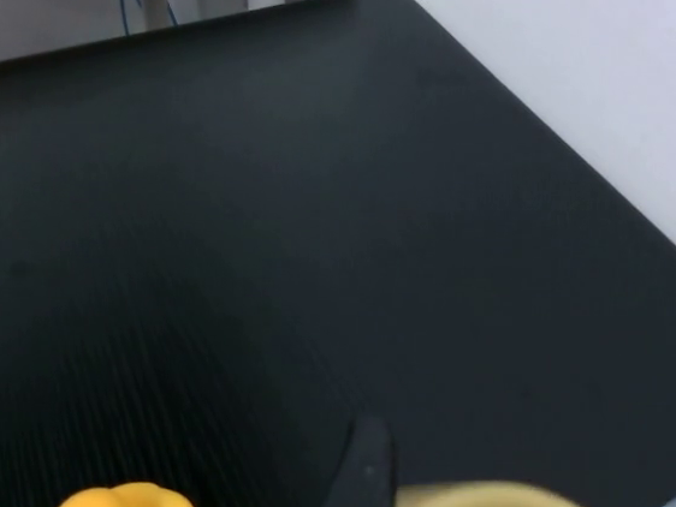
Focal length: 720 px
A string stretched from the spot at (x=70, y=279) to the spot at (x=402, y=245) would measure 0.17 m.
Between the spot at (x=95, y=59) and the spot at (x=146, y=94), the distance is 0.05 m.
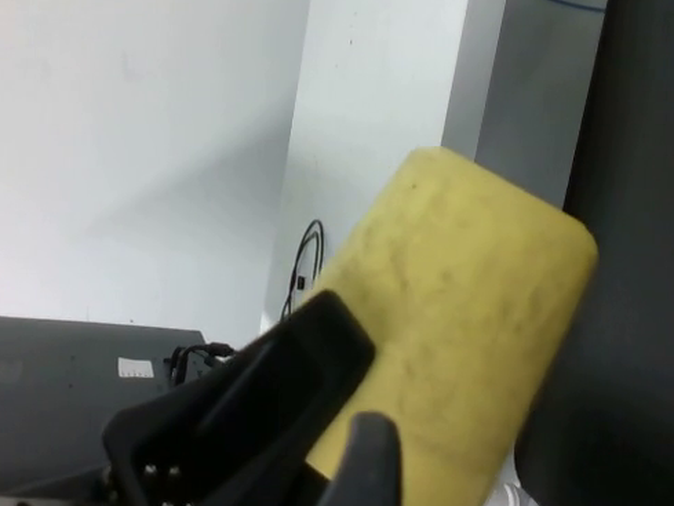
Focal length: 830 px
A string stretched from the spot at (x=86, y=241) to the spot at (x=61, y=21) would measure 0.31 m.
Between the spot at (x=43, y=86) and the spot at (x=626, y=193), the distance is 0.84 m.
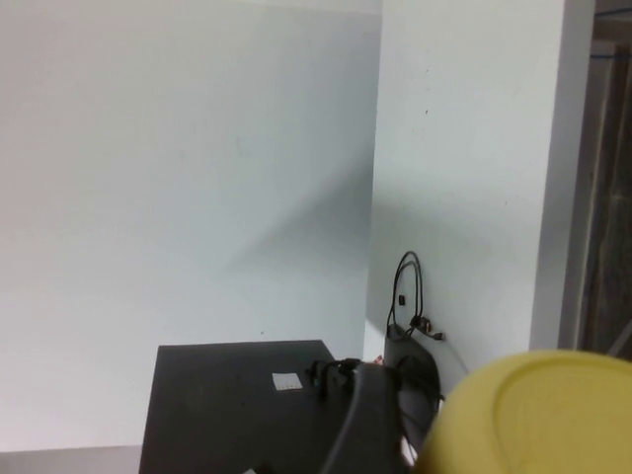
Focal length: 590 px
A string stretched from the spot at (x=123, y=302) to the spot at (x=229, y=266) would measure 0.20 m.
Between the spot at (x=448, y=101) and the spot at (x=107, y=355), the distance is 0.75 m.
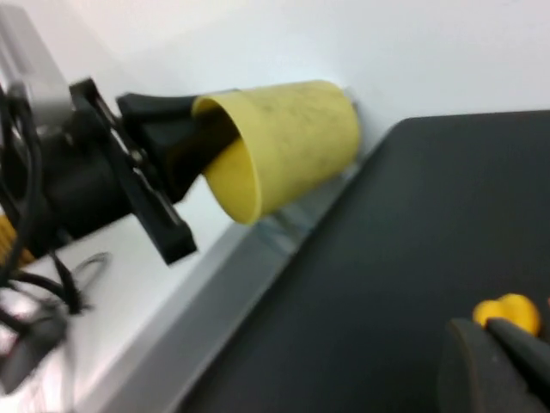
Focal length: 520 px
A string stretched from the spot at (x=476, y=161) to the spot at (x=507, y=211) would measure 0.10 m.
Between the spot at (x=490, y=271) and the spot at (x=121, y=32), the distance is 1.07 m.
